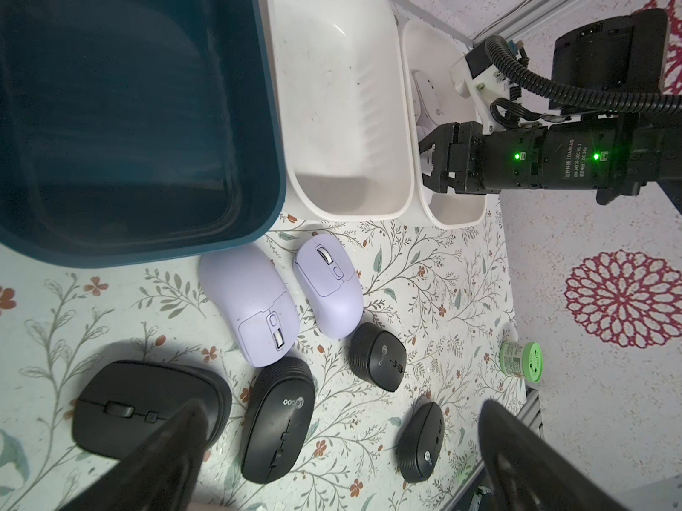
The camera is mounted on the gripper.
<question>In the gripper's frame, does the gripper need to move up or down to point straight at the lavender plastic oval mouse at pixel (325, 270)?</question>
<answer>down</answer>
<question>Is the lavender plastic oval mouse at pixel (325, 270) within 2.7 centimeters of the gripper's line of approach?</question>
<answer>no</answer>
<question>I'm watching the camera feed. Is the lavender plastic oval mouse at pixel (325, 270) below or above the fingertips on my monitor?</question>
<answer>above</answer>
